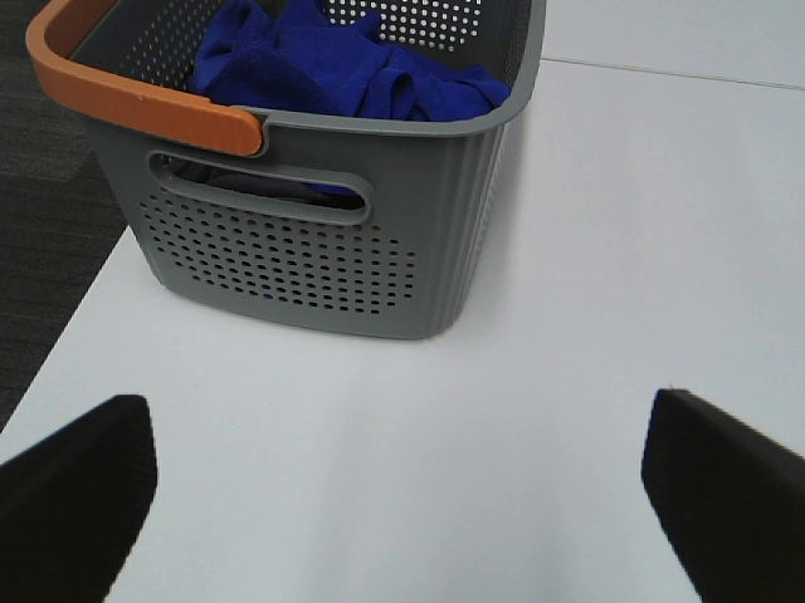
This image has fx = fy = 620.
Q: The orange handle — how much sideways and how much up or down to line up? Round it.
A: 12 cm left / 4 cm up
Q: Report fingertip-to-basket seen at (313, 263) range. Round it.
A: 26 cm
Q: Horizontal and vertical move so the jaws point at the towel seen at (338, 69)? Round it.
A: 4 cm left / 5 cm up
